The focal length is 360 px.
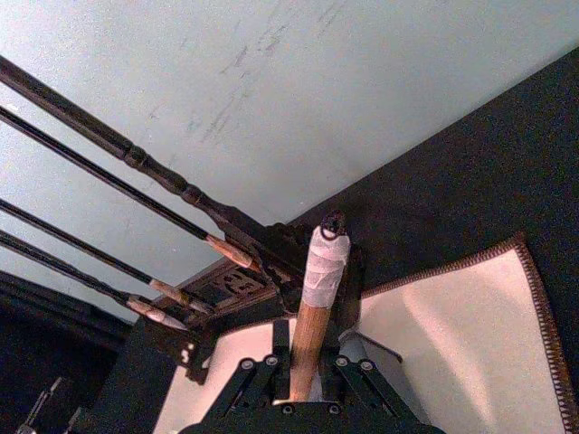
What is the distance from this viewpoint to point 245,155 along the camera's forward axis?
417mm

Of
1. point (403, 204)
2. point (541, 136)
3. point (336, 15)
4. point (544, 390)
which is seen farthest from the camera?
point (403, 204)

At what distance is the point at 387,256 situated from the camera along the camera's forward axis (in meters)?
0.296

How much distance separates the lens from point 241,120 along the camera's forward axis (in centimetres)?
37.9

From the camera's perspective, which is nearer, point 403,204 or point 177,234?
point 403,204

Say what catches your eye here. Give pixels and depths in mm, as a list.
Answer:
- brush handle (308, 339): 140 mm

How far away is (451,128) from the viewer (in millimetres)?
317

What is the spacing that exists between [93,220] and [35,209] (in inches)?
4.50

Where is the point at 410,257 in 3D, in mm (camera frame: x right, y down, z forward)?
(95, 31, 275)

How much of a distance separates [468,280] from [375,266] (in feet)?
0.291

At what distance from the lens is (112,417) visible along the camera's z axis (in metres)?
0.670

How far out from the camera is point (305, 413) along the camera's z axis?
0.098 meters

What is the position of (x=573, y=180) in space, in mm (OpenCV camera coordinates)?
(165, -21, 204)

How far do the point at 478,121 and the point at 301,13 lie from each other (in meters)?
0.170

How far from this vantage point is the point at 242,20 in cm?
29.5

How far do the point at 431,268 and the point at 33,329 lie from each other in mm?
1060

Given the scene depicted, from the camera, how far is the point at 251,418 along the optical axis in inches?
3.82

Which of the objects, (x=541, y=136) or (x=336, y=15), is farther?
(x=336, y=15)
